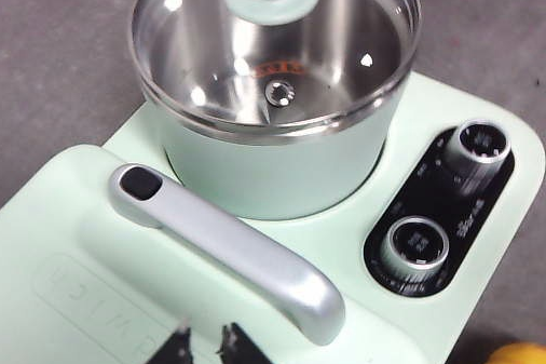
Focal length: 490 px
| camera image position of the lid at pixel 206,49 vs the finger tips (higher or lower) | higher |
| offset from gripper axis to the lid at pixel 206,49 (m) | 0.002 to the left, then 0.066 up |
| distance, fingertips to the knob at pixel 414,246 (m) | 0.190 |
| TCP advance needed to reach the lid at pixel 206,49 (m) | 0.206 |
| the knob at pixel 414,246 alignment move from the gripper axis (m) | 0.114 to the right, then 0.037 down |
